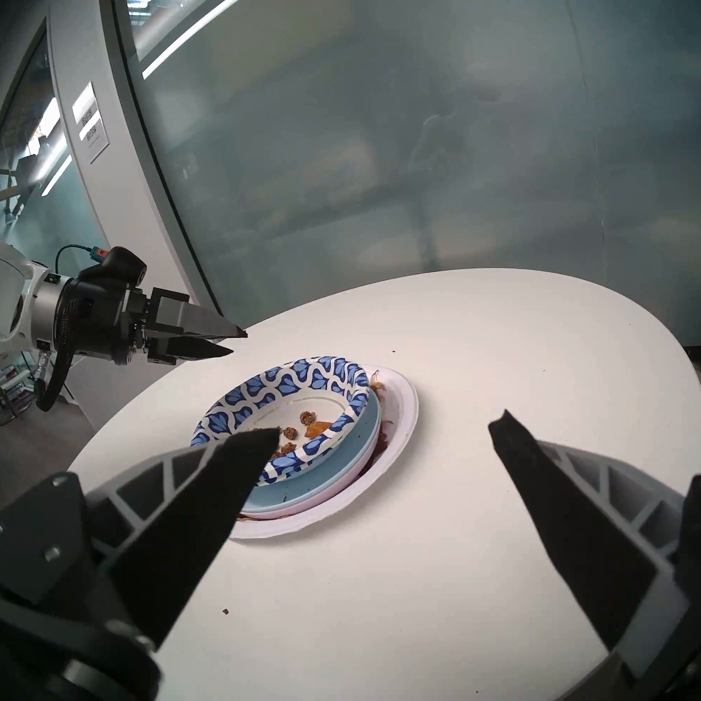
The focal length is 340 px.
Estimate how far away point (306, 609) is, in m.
0.207
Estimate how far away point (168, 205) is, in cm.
122.5
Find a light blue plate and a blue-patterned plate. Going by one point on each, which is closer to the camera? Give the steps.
Light blue plate: pixel (286, 493), depth ≈ 25.8 cm
Blue-patterned plate: pixel (326, 385), depth ≈ 39.4 cm
Comparison: 25.8 < 39.4
Closer: light blue plate
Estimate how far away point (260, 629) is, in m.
0.199
